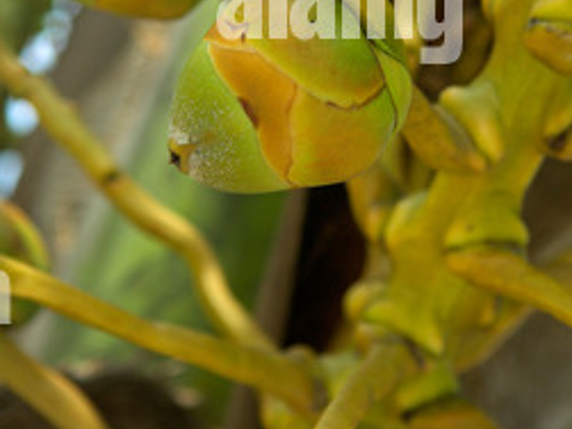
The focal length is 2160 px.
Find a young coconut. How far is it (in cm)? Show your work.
Position in the image: (286, 90)
Opposite edges: (172, 154), (397, 42)
Size in pixels = sqrt((397 - 172)^2 + (154 - 42)^2) = 251 px
Real size: about 4.1 cm
Depth = focal length * real size / size in pixels = 2160 * 4.1 / 251 = 35.3 cm
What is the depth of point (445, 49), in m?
0.49
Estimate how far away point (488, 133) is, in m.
0.40
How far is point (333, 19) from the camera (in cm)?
35.6
